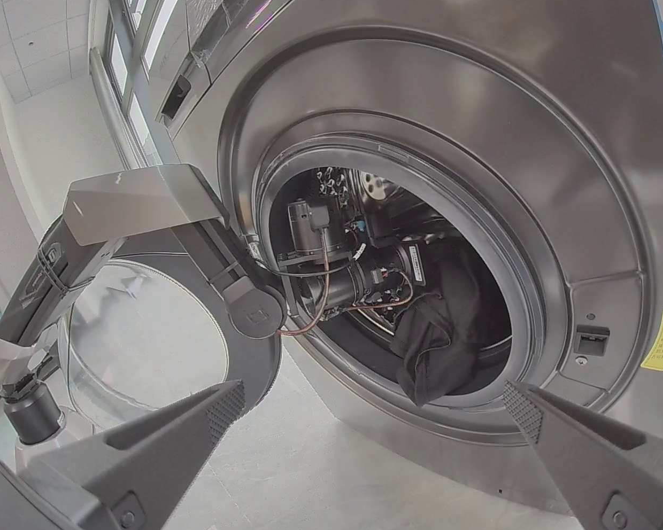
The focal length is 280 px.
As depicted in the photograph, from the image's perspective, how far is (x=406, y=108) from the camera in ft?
0.44

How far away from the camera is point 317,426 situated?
68.7 cm

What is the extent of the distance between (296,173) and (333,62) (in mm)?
100

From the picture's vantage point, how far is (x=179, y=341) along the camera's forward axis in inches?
14.45

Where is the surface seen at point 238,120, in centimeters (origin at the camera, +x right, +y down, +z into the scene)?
(-9.1, -13.5, 24.0)

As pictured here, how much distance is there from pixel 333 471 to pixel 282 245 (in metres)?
0.55

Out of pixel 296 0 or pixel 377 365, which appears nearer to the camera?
pixel 296 0

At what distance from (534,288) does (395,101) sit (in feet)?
0.46

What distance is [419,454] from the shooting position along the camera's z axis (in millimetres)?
444

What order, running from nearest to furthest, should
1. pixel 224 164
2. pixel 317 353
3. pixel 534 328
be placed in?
pixel 534 328 → pixel 224 164 → pixel 317 353

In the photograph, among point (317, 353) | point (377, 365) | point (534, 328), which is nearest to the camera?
point (534, 328)

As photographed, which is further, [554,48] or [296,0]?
[296,0]

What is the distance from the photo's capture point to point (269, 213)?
299 mm

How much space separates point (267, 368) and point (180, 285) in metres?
0.19

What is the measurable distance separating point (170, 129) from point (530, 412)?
0.49 m

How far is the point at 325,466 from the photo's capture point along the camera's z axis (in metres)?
0.58

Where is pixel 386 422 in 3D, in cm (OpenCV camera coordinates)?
(8.7, 27.2, 43.5)

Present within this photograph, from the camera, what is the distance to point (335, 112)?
170mm

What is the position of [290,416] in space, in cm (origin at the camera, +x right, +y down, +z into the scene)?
(-12.4, 43.4, 74.8)

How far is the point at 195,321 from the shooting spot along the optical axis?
0.38 metres

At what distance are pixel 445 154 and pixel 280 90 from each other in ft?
0.43

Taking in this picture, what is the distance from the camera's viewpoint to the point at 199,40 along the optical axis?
0.629 ft

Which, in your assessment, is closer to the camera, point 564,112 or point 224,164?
point 564,112
